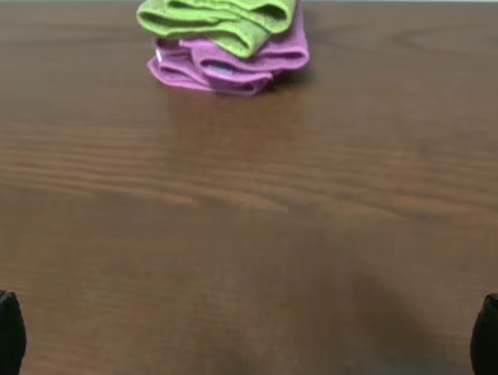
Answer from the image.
Q: Which way, and how far, should the hand shift sideways to be centered on the cloth at pixel x=228, y=0, in inches?
A: left by 0.5 inches
Q: Report the depth value at the cloth at pixel x=228, y=0. Answer in inches.
A: 15.6 inches
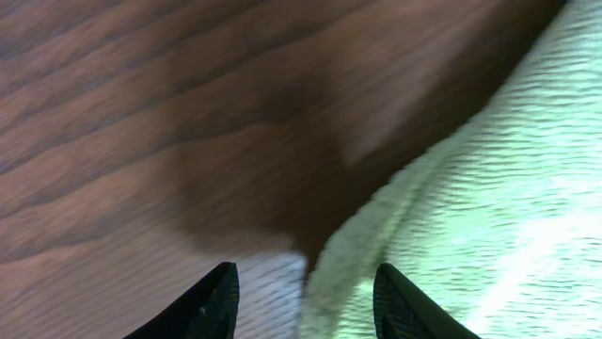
Q: Which way, and how far, should the hand shift sideways to be centered on the cloth at pixel x=482, y=220, in inches?
A: right by 2.2 inches
Q: Report the depth value at the cloth at pixel x=482, y=220. Answer in inches.
A: 3.6 inches
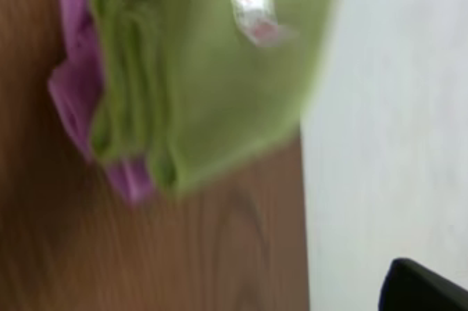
Q: Which way, and how far, should the hand shift sideways to be centered on the cloth at pixel x=209, y=85, in inches?
A: right by 0.7 inches
Q: Report the depth value at the cloth at pixel x=209, y=85. Answer in inches.
A: 8.5 inches
